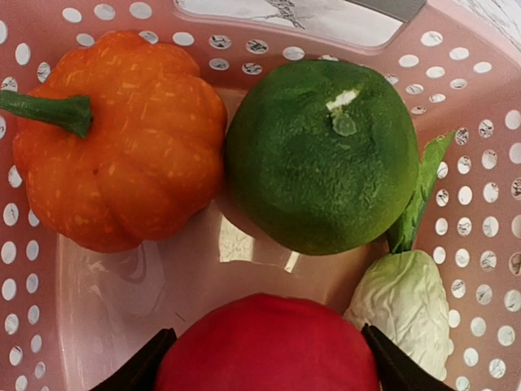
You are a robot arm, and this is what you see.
Suppose a cable pulls the red fruit @ (269, 358) and the whitish cabbage toward the lens at the same speed. Does the red fruit @ (269, 358) arrive first? -> yes
To keep the green fruit @ (321, 155) from colliding with the orange pumpkin, which sideways direction in the image should it not be moved, left or right? -> left
If this photo were flipped horizontally, would the orange pumpkin appear on the right or left side of the gripper? -> right
Turning the photo 90 degrees so its left edge becomes the bottom, would the whitish cabbage be above or below the gripper? -> above
An instruction says 'move ___ from the whitish cabbage to reach the red fruit @ (269, 358)' in the camera's view. Which word would make it wrong, right or left? -> right
Would the pink basket @ (480, 204) sit on the left once the photo is rotated through 180 degrees? -> yes
